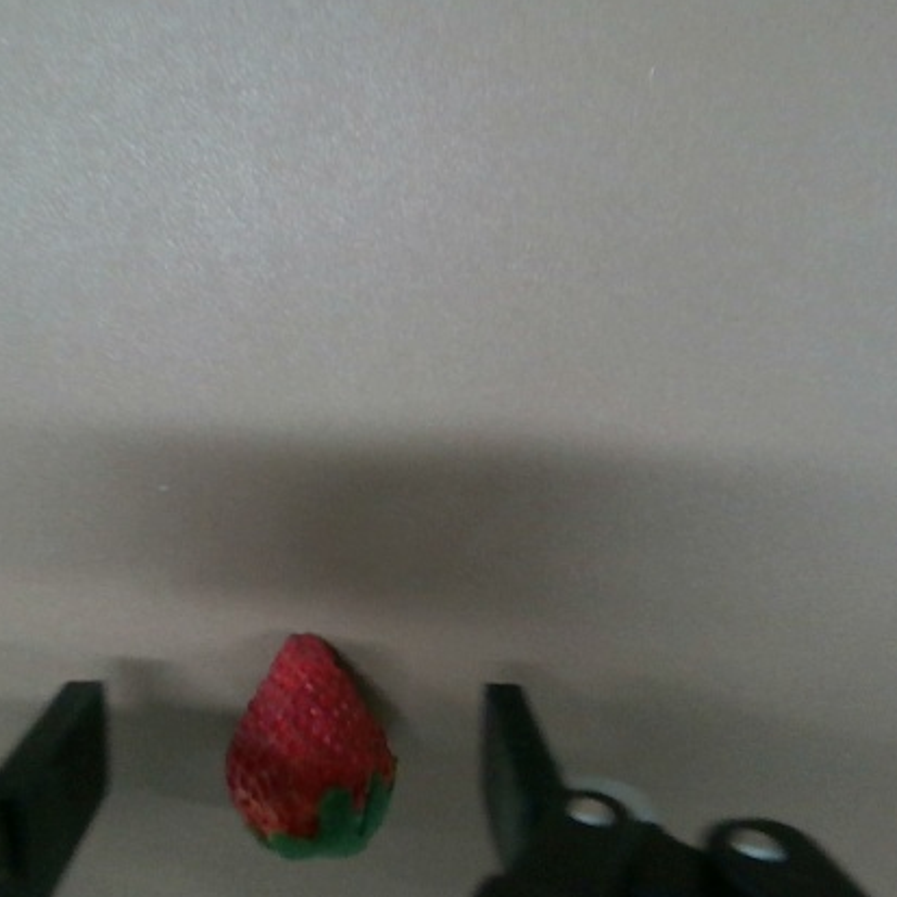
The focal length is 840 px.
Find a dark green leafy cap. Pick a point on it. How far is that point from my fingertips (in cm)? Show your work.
Where the fingertips would meet: pixel (292, 718), depth ≈ 16.4 cm
Dark green leafy cap: pixel (337, 826), depth ≈ 15.0 cm
Ahead = object depth - fingertip depth = 15.0 - 16.4 = -1.4 cm
Right of the fingertips ≈ 0.9 cm
Down from the fingertips ≈ 1.4 cm
Distance = √(ahead² + right² + down²) = √((-1.4)² + 0.9² + 1.4²) = 2.2 cm
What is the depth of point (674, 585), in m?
0.173
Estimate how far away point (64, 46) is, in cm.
16.1
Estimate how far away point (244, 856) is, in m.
0.176
